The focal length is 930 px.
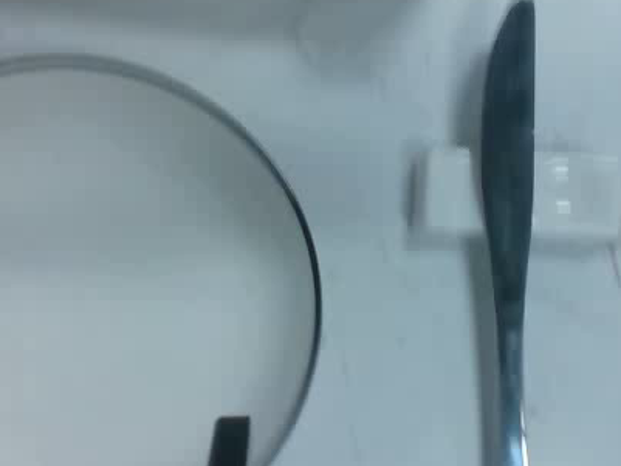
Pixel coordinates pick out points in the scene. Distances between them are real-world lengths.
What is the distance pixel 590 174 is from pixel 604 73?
0.045 m

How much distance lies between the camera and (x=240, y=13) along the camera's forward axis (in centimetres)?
36.4

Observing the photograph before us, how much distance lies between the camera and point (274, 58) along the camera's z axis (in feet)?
1.186

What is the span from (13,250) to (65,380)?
5.2 centimetres

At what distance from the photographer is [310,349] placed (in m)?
0.330

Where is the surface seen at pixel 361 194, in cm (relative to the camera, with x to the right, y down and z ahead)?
(1.9, -1.5, 35.5)

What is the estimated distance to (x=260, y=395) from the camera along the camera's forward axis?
34.1 centimetres

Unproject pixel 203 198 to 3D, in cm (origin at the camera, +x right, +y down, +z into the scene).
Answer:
(-4.0, -1.3, 34.9)

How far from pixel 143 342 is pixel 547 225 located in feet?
0.503

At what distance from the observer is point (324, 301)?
350 millimetres

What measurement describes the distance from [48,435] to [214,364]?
65 mm

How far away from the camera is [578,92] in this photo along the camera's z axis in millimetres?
364

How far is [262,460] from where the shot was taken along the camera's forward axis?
0.331m

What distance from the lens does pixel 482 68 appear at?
0.364 m

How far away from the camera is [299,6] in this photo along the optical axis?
36.5 centimetres

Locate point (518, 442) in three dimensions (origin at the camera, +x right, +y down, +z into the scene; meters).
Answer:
(0.076, 0.077, 0.343)

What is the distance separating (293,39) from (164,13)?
50 millimetres

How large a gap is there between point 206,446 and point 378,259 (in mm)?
94
